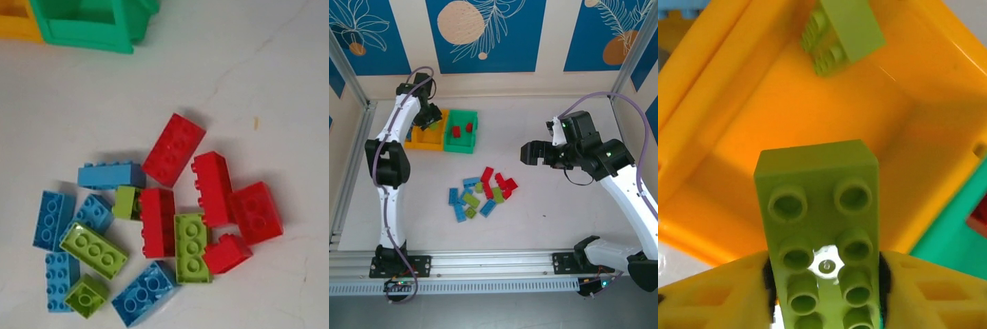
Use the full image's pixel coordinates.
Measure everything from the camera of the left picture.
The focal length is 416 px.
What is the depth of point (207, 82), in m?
0.40
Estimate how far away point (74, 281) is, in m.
0.44
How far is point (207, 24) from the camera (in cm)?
40.7
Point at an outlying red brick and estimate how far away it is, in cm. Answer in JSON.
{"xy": [174, 149], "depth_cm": 39.0}
